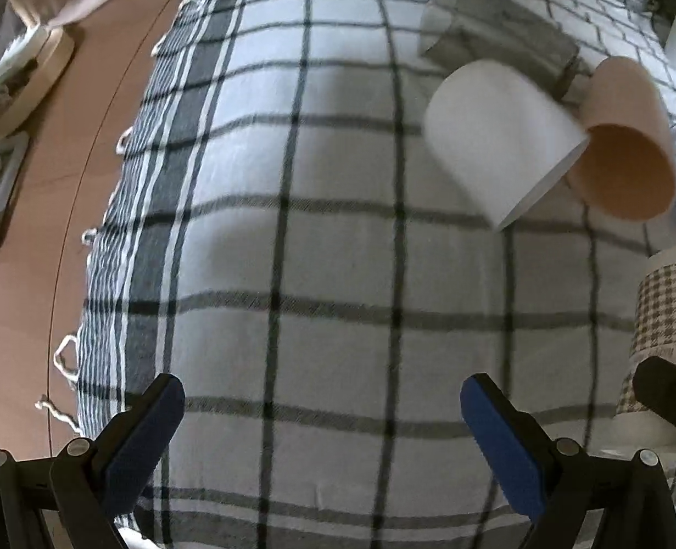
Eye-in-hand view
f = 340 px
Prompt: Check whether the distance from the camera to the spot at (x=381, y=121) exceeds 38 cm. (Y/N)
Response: N.

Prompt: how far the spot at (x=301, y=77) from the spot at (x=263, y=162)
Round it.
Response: 7 cm.

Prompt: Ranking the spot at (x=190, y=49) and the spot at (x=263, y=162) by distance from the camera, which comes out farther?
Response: The spot at (x=190, y=49).

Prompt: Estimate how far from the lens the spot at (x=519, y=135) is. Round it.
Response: 11 cm.

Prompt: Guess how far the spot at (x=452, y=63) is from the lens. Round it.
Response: 19 cm.

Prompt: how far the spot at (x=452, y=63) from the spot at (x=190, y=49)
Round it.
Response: 20 cm.

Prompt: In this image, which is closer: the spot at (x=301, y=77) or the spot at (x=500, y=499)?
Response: The spot at (x=500, y=499).

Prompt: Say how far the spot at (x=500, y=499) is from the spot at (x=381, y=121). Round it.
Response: 22 cm.

